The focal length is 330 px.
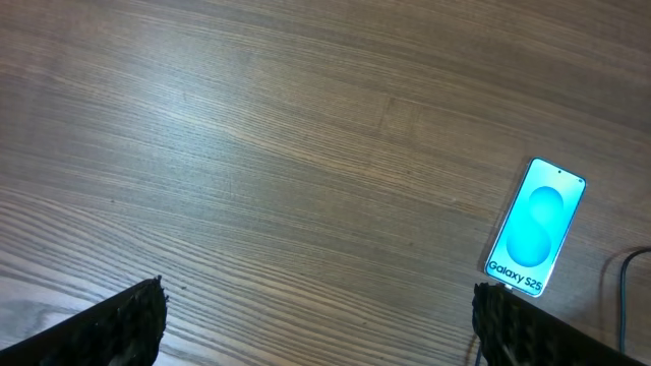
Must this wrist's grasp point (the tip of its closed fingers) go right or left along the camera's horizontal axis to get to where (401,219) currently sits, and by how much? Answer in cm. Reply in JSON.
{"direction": "right", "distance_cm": 8.5}

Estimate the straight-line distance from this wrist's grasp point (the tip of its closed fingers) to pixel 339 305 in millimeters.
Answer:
289

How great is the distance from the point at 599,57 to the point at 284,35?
377 mm

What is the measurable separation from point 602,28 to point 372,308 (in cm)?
43.0

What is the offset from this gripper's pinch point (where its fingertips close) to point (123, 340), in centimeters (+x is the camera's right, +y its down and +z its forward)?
(-4.7, 0.3, -1.8)

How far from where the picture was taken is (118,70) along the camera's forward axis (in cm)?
37.0

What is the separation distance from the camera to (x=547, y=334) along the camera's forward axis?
69 millimetres

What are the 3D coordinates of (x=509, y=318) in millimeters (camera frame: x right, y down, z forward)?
(46, 34, 83)

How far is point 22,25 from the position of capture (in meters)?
0.37

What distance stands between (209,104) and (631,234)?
511 millimetres

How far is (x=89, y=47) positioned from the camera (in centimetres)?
37.0

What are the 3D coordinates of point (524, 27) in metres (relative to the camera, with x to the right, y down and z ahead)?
(0.236, -0.186, 0.389)

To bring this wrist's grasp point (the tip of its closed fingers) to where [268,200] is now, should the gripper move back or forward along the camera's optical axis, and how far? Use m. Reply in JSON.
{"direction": "forward", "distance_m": 0.273}

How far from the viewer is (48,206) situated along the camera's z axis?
1.187 feet

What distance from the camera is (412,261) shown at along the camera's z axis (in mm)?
370

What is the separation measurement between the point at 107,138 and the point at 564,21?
550 millimetres

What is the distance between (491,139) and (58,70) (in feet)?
1.64

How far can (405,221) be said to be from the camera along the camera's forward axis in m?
0.37

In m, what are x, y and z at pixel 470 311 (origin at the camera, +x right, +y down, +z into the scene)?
(0.163, 0.144, 0.370)

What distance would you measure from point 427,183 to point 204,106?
26.7cm

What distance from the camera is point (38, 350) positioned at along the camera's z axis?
0.06 m

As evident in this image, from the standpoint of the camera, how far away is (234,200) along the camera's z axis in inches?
14.46
